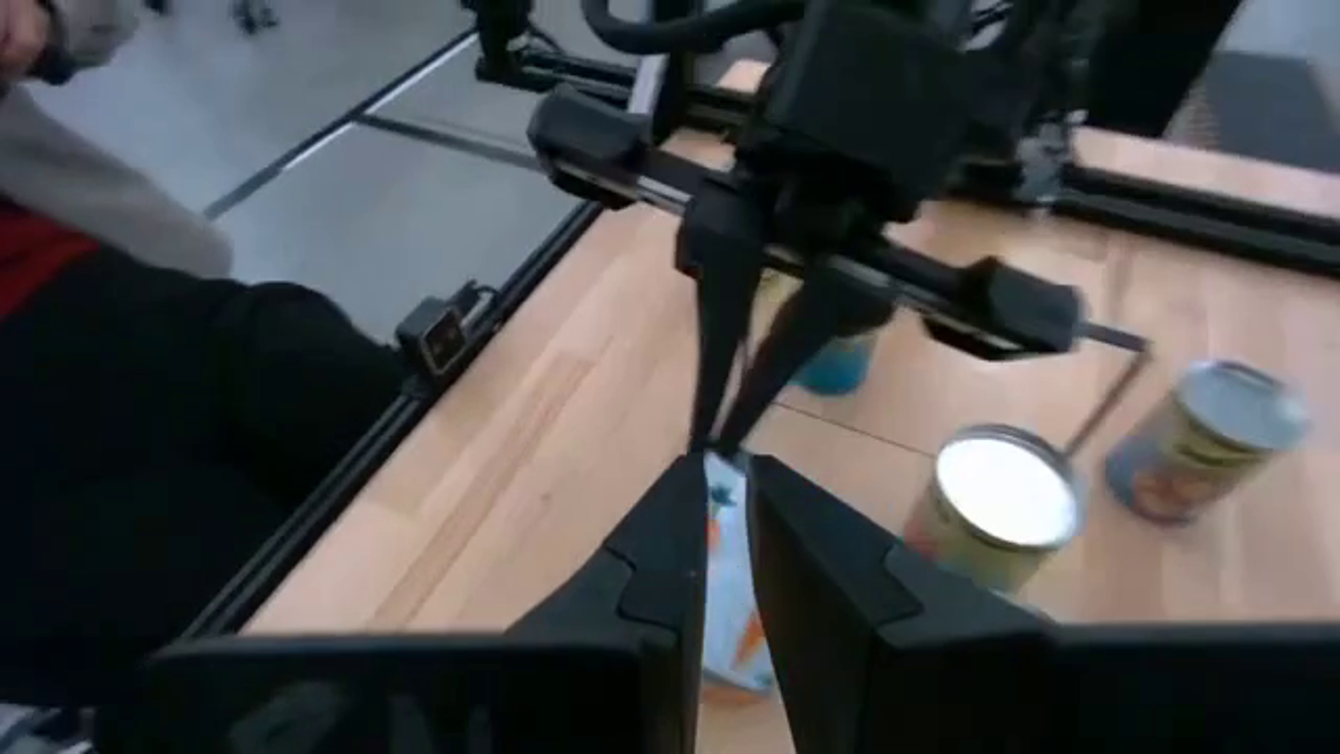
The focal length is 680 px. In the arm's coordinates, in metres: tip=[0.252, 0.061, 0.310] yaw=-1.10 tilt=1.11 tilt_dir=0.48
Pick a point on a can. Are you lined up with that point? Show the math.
Can: pixel (1225, 422)
Going straight down, the gripper lands: below the image
Error right in the image ≈ 0.317 m
Error up in the image ≈ 0.191 m
Image right, in the arm's axes = (cos(yaw), sin(yaw)) = (cos(-1.10), sin(-1.10)) = (0.454, -0.891)
Image up, in the arm's axes = (-sin(yaw), cos(yaw)) = (0.891, 0.454)
Move = error right × image right + error up × image up = 0.317 × (0.454, -0.891) + 0.191 × (0.891, 0.454) = (0.314, -0.196) m
New position = tip + move = (0.252, 0.061) + (0.314, -0.196) = (0.566, -0.135) m
Distance to move = √(0.314² + (-0.196)²) = 0.370 m
Lined up (within 0.02 m)? 0.370 ≥ 0.02, so no
